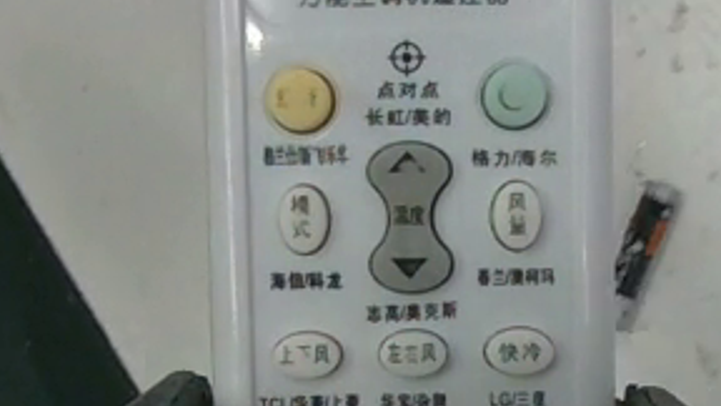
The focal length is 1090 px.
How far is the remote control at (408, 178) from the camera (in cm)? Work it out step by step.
Real span ≈ 4.6 cm
Endpoints: (213, 183), (609, 174)
Span in the image = √((609 − 213)² + (183 − 174)²) = 396 px
Distance from the camera = focal length × real span ÷ span in the image = 1090 × 4.6 ÷ 396 = 12.7 cm
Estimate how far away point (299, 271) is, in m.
0.13
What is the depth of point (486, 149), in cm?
12.7
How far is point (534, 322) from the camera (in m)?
0.13
